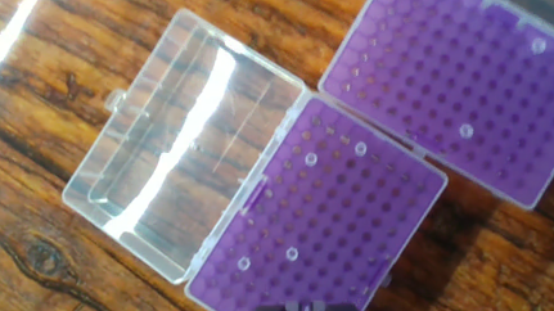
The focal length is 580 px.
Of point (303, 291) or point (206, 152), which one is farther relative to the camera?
point (206, 152)

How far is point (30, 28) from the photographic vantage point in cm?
35.3

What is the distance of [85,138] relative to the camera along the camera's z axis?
34.9cm

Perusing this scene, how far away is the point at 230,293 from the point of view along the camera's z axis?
295 millimetres

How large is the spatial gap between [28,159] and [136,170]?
0.217 feet

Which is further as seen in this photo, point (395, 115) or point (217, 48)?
point (217, 48)

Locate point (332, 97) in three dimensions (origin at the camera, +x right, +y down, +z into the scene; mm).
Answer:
(28, -29, 290)

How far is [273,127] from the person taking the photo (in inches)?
13.18

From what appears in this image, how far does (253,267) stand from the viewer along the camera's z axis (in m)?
0.293

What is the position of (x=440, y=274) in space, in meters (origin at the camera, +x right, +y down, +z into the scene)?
(0.093, 0.068, 0.326)

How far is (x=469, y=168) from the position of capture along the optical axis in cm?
28.0

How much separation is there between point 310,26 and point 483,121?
0.115m

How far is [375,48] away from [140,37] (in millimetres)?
142

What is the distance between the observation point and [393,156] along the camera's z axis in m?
0.285

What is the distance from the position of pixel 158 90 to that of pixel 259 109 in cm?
5.9

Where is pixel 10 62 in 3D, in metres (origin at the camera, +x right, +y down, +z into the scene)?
(-0.156, -0.055, 0.354)

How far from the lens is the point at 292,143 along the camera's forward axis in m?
0.292

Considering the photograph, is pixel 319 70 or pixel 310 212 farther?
pixel 319 70

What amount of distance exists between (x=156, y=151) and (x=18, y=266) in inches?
4.17

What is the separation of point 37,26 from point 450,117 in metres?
0.243

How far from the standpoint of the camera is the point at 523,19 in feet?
0.912
